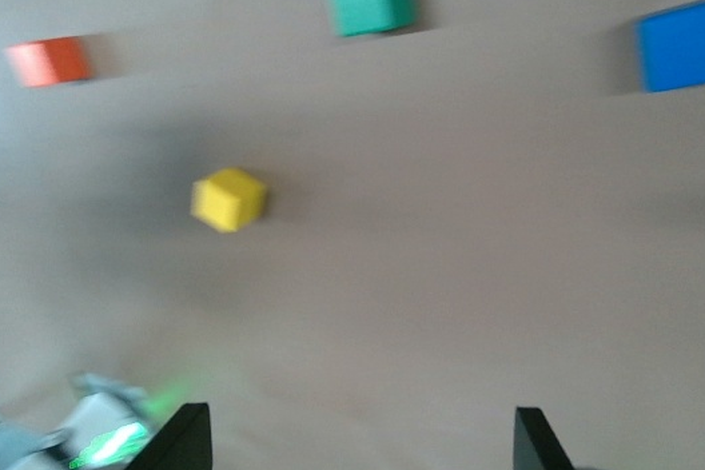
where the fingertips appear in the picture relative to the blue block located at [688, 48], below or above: below
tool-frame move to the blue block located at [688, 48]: 7.9 in right, 6.2 in up, 7.5 in forward
